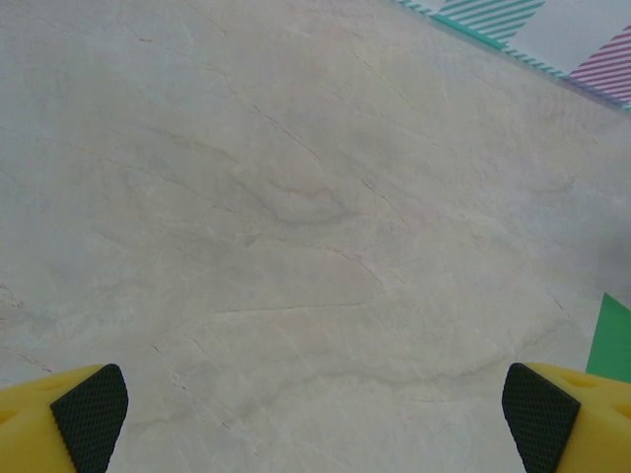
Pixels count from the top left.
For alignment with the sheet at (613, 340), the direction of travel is right.
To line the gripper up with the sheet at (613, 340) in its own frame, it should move 0.257 metres to the right and 0.148 metres down.
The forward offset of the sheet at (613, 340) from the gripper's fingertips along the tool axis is 0.185 metres.
